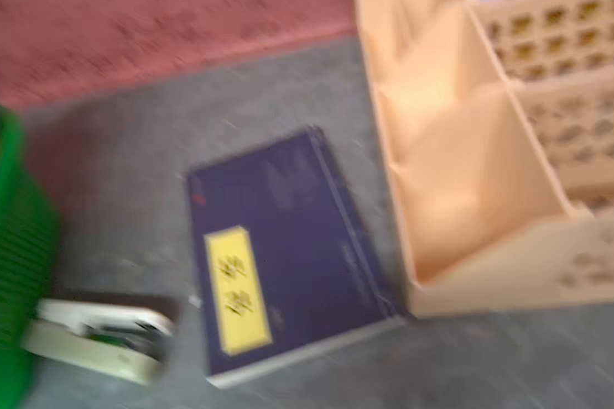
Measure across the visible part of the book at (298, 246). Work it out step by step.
True span ≈ 13.2 cm
Edge pixels: (199, 282), (362, 224)
Span in the image = sqrt((362 - 199)^2 + (282 - 224)^2) = 173 px
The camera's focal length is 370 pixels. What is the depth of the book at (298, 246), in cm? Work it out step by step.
Depth = focal length * true span / span in the image = 370 * 13.2 / 173 = 28.2 cm
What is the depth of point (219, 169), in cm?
34.5
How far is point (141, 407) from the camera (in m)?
0.258
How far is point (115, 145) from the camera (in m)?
0.414
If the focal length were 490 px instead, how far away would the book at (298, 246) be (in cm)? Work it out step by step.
Depth = focal length * true span / span in the image = 490 * 13.2 / 173 = 37.4 cm
